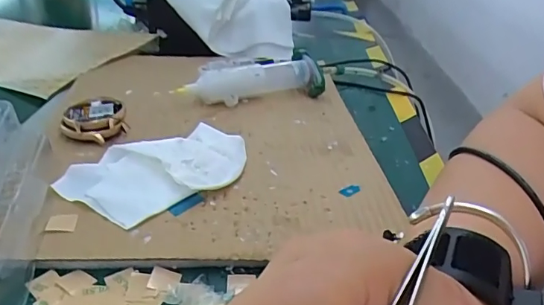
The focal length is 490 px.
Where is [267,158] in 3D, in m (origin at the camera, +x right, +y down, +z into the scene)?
(-0.004, 0.004, 0.356)

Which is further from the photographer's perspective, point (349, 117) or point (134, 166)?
point (349, 117)

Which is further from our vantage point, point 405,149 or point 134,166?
point 405,149

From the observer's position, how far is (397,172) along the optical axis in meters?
0.370

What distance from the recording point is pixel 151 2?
0.577 metres

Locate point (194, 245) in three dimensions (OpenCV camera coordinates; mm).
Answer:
(-42, 51, 267)

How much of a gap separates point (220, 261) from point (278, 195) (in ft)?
0.225

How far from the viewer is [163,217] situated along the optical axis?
285mm

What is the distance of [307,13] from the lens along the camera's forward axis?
68.1 centimetres

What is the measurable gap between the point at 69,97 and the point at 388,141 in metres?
0.302

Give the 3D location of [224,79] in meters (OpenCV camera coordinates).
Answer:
(-0.042, -0.065, 0.430)

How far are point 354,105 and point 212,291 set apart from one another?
290 mm

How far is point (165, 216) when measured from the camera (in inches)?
11.28

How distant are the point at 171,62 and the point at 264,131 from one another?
18.7 cm

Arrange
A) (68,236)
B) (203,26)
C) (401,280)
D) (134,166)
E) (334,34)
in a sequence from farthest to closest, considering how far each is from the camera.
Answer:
(334,34), (203,26), (134,166), (68,236), (401,280)

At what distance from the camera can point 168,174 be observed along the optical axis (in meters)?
0.308

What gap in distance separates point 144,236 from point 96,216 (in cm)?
3.5

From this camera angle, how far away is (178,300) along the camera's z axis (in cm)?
23.2

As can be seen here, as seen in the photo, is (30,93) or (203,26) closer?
(30,93)

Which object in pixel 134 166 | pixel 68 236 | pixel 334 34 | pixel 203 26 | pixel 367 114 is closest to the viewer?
pixel 68 236

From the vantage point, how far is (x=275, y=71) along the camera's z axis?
0.455 metres

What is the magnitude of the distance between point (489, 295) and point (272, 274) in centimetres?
10.8

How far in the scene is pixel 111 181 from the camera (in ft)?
1.009
